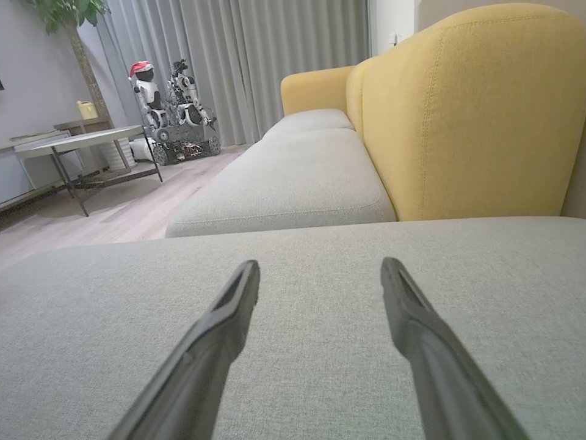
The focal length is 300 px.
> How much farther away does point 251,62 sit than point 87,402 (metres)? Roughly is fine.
3.34 m
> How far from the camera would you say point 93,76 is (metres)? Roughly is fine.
3.20 m
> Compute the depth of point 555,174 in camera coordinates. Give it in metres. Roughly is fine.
0.52 m
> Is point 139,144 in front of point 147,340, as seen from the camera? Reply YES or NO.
NO
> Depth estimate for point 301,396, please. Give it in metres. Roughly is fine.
0.22 m
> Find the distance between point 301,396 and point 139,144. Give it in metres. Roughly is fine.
3.84 m
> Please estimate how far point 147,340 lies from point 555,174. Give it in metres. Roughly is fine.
0.70 m
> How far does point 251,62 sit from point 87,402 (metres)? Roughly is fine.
3.87 m
